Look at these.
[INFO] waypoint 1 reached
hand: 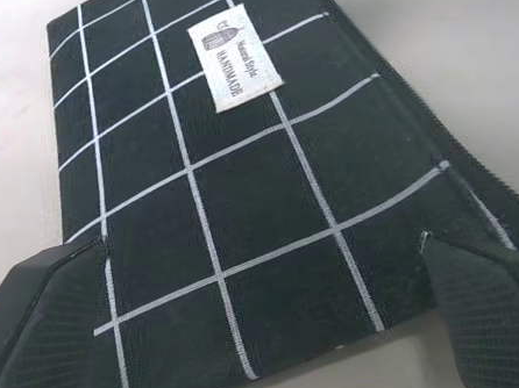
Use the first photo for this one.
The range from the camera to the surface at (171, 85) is 6.9 inches.
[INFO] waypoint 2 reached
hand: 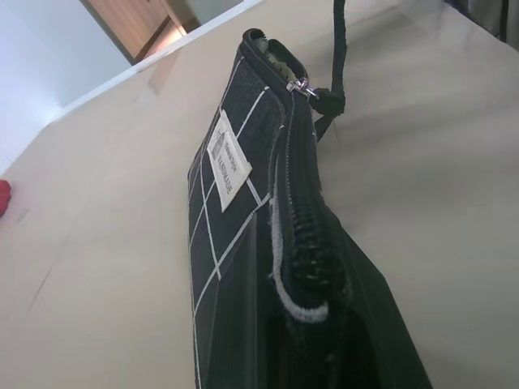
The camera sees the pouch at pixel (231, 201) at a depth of 5.4 inches.
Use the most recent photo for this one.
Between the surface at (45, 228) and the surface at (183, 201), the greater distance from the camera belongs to the surface at (45, 228).
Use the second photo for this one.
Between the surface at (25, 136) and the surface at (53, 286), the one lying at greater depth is the surface at (25, 136).
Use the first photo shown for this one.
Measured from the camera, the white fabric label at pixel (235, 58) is 6.6 inches away.
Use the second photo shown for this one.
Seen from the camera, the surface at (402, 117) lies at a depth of 7.6 inches.
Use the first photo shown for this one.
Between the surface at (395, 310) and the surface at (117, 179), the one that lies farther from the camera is the surface at (117, 179).
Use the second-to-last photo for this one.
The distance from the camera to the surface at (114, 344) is 4.8 inches.
